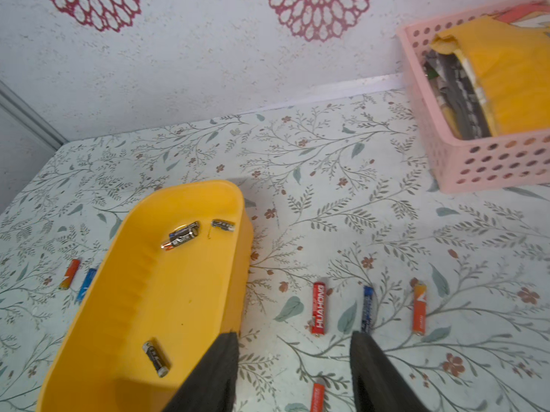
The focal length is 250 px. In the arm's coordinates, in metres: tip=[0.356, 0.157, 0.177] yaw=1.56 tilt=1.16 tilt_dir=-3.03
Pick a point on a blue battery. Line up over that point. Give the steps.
Blue battery: at (367, 289)
Where the gripper would land: (345, 391)
Error right in the picture ≈ 0.033 m
Error up in the picture ≈ 0.079 m
Picture right, in the arm's axes = (cos(yaw), sin(yaw)) = (cos(1.56), sin(1.56)) = (0.011, 1.000)
Picture up, in the arm's axes = (-sin(yaw), cos(yaw)) = (-1.000, 0.011)
Move = error right · picture right + error up · picture up = 0.033 · (0.011, 1.000) + 0.079 · (-1.000, 0.011) = (-0.079, 0.034) m
Target = tip + move = (0.356, 0.157) + (-0.079, 0.034) = (0.277, 0.191) m
Length of the move = √((-0.079)² + 0.034²) = 0.086 m
Lined up before moving (within 0.02 m)? 0.086 ≥ 0.02, so no
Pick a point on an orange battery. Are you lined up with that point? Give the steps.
Orange battery: at (419, 290)
Where the gripper would land: (345, 391)
Error right in the picture ≈ 0.080 m
Error up in the picture ≈ 0.073 m
Picture right, in the arm's axes = (cos(yaw), sin(yaw)) = (cos(1.56), sin(1.56)) = (0.011, 1.000)
Picture up, in the arm's axes = (-sin(yaw), cos(yaw)) = (-1.000, 0.011)
Move = error right · picture right + error up · picture up = 0.080 · (0.011, 1.000) + 0.073 · (-1.000, 0.011) = (-0.072, 0.081) m
Target = tip + move = (0.356, 0.157) + (-0.072, 0.081) = (0.284, 0.238) m
Length of the move = √((-0.072)² + 0.081²) = 0.108 m
Lined up (within 0.02 m)? 0.108 ≥ 0.02, so no
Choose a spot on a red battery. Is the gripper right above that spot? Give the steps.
Red battery: at (319, 287)
Where the gripper would land: (345, 391)
Error right in the picture ≈ -0.014 m
Error up in the picture ≈ 0.083 m
Picture right, in the arm's axes = (cos(yaw), sin(yaw)) = (cos(1.56), sin(1.56)) = (0.011, 1.000)
Picture up, in the arm's axes = (-sin(yaw), cos(yaw)) = (-1.000, 0.011)
Move = error right · picture right + error up · picture up = -0.014 · (0.011, 1.000) + 0.083 · (-1.000, 0.011) = (-0.083, -0.013) m
Target = tip + move = (0.356, 0.157) + (-0.083, -0.013) = (0.273, 0.144) m
Length of the move = √((-0.083)² + (-0.013)²) = 0.084 m
Lined up (within 0.02 m)? 0.084 ≥ 0.02, so no
